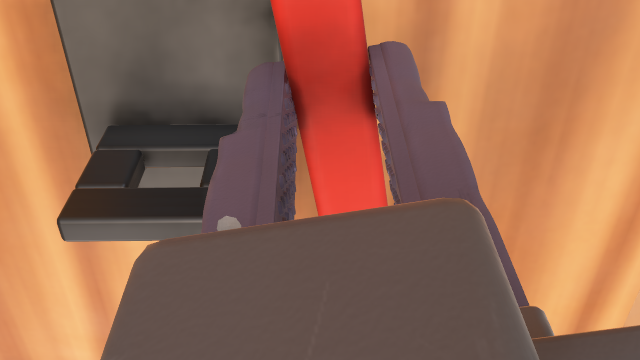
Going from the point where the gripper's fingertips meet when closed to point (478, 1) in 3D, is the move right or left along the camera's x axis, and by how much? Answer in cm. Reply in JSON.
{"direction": "right", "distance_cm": 5.4}

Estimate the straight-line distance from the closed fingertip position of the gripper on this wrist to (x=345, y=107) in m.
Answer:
0.013

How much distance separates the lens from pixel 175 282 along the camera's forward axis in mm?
48

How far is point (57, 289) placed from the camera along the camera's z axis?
0.960 ft

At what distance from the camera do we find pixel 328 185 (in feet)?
0.565

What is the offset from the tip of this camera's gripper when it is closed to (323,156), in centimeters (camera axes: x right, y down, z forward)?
(-0.2, 2.2, 0.0)

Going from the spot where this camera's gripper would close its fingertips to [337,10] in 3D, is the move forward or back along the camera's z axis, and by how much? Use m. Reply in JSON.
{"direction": "back", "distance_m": 0.025}

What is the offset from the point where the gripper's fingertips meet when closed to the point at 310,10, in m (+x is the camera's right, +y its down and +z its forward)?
(-0.005, -0.012, -0.025)

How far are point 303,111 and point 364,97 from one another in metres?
0.017

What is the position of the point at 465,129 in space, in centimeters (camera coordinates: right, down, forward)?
(6.1, -2.1, 24.4)

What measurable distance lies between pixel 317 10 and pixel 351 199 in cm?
5.9

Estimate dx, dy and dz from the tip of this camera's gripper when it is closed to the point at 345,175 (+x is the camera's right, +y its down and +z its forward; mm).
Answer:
(4, 27, 4)

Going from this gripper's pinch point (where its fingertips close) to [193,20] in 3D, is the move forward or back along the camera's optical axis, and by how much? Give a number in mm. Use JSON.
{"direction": "forward", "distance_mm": 40}

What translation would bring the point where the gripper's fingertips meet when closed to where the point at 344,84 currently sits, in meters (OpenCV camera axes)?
(0.003, 0.004, -0.013)

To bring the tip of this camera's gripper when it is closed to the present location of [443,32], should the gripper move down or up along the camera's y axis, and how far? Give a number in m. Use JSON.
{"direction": "up", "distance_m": 0.027}

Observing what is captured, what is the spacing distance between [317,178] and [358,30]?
0.046m

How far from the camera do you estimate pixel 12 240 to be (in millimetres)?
274

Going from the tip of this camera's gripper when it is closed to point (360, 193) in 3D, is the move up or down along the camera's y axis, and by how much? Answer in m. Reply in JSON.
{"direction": "down", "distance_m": 0.033}

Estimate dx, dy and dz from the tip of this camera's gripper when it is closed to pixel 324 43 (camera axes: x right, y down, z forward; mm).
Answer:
(-2, -6, -20)

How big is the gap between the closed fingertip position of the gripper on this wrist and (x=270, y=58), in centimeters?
5.6
